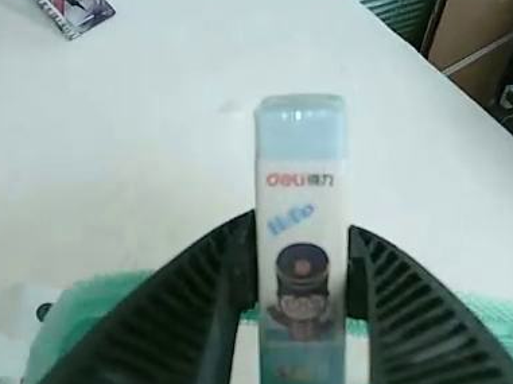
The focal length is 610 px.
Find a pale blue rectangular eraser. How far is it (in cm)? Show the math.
Position in the image: (303, 140)
Endpoints: (256, 253), (345, 253)
Size in the image = 345 - 256 = 89 px
True size ≈ 1.7 cm
Depth = focal length × true size / size in the image = 610 × 1.7 / 89 = 11.7 cm
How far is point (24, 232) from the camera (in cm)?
34.4
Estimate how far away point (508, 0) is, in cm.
125.5
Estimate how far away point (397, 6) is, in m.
1.195
